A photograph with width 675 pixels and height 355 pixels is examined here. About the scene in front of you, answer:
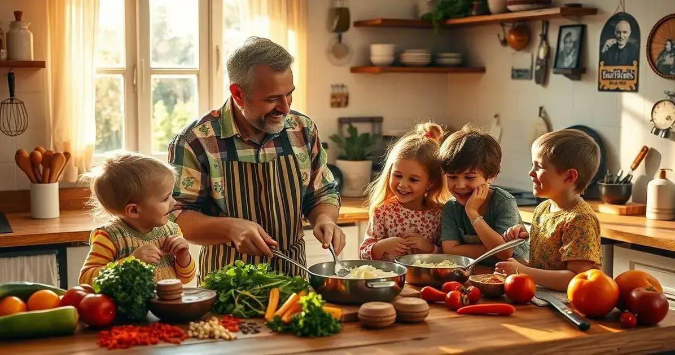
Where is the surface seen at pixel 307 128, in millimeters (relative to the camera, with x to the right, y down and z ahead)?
(-105, -169, 2873)

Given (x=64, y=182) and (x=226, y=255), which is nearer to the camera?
(x=226, y=255)

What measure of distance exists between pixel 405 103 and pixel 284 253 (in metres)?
2.48

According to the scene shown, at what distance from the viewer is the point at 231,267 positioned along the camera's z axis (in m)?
2.25

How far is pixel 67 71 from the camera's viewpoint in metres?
4.12

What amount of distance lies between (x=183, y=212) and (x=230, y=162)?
230 millimetres

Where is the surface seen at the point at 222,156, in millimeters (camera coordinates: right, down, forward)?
(-377, -69, 2719)

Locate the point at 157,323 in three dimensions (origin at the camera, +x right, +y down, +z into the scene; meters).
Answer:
(-0.43, 0.35, 2.00)

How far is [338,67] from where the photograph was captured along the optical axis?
488 cm

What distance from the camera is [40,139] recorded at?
4211 millimetres

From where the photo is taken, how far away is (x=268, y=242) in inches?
91.2

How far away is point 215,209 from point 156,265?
1.38 feet

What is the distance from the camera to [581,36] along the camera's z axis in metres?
4.17

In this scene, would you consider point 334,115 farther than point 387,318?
Yes

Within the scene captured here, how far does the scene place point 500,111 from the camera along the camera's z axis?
190 inches

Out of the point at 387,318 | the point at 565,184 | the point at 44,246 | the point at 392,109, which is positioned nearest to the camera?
the point at 387,318

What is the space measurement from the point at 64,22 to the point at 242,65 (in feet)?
6.09

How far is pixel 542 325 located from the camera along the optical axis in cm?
207

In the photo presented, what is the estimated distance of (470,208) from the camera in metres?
2.62

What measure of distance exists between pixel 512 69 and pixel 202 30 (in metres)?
1.74

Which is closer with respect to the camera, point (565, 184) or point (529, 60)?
point (565, 184)

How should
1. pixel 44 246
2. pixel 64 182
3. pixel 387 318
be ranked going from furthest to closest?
pixel 64 182, pixel 44 246, pixel 387 318

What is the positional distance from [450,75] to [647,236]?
217 cm
